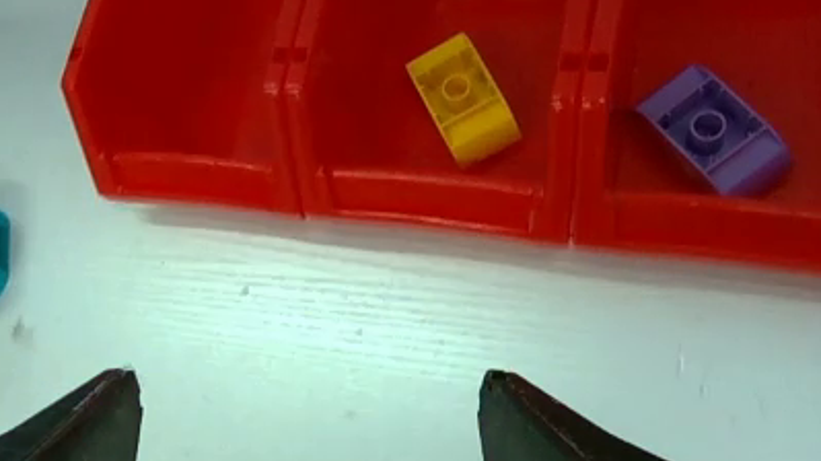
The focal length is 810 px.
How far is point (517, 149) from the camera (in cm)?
37.3
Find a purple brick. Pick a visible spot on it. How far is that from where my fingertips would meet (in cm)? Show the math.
Where the fingertips would meet: at (305, 388), depth ≈ 14.9 cm
Purple brick: at (694, 112), depth ≈ 33.8 cm
Ahead = object depth - fingertip depth = 33.8 - 14.9 = 18.9 cm
Right of the fingertips ≈ 16.3 cm
Down from the fingertips ≈ -8.9 cm
Straight-line distance = √(ahead² + right² + down²) = √(18.9² + 16.3² + (-8.9)²) = 26.5 cm
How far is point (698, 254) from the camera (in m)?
0.31
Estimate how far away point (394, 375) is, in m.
0.37
